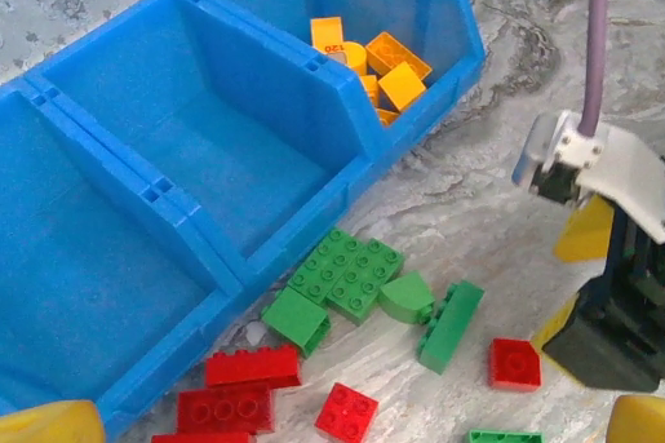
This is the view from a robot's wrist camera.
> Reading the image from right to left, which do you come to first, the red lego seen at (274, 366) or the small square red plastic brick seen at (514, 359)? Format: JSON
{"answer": "the small square red plastic brick"}
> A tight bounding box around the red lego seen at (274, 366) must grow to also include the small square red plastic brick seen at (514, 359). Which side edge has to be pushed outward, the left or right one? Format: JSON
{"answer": "right"}
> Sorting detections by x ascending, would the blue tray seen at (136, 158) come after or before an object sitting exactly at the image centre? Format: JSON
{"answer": "before"}
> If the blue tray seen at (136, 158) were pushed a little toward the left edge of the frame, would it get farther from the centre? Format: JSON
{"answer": "yes"}
